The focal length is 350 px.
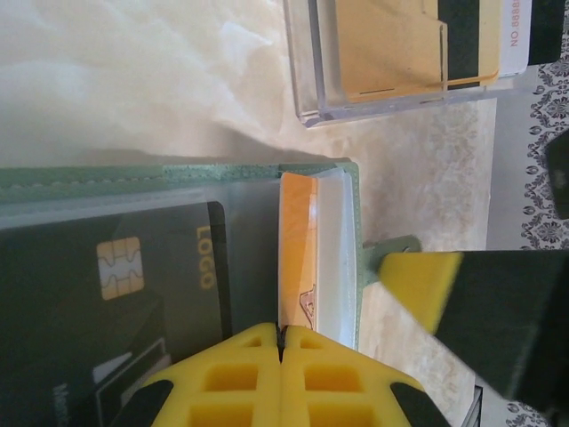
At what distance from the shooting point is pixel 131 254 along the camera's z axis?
0.074m

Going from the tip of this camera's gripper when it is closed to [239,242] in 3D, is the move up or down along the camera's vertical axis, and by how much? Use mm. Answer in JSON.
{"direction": "up", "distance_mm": 27}

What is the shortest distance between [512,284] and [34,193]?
15.1cm

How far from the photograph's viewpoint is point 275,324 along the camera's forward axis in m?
0.091

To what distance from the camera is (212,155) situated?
97 mm

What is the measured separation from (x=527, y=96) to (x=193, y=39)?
1.934 ft

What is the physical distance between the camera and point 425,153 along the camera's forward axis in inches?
9.64

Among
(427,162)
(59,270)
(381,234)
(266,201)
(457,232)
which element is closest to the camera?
(59,270)

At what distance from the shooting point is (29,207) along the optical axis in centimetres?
6.2

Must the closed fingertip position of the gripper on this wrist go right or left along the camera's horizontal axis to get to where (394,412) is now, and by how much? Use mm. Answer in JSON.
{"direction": "right", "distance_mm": 17}

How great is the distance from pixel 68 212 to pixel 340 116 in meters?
0.114

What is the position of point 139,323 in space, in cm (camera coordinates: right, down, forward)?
(-3.0, 2.3, 7.5)

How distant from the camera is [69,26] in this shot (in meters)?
0.067

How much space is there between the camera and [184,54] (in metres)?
0.087

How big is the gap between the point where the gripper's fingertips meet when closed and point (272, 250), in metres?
0.033

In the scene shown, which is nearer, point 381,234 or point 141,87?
point 141,87

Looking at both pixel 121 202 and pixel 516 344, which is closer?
pixel 121 202

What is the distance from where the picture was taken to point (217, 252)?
9.4 cm

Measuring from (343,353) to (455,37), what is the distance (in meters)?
0.112

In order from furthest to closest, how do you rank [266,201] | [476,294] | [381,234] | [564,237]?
[564,237] → [381,234] → [476,294] → [266,201]

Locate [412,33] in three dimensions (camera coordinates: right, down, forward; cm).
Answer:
(4.7, -6.4, 12.1)

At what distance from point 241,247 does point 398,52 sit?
0.090 metres

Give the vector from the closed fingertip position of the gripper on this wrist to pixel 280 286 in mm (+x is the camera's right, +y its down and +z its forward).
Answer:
(0, -16, 1)

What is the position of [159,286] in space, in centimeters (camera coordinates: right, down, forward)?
(-2.7, 1.6, 7.9)

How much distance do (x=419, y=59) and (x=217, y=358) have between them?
4.63 inches

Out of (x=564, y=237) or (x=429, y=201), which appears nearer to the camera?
(x=429, y=201)

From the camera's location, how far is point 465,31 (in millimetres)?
118
